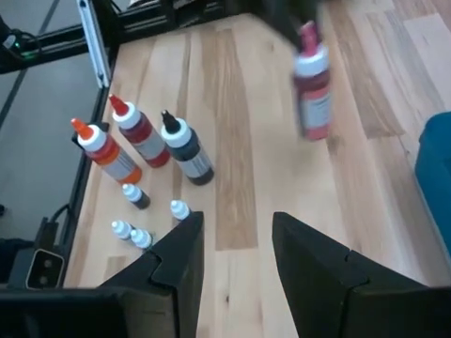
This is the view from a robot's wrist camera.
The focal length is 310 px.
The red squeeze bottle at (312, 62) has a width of 1.2in.
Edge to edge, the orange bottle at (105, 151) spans 1.2in.
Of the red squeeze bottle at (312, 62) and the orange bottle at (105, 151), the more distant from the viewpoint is the orange bottle.
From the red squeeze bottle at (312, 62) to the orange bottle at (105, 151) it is 9.1in.
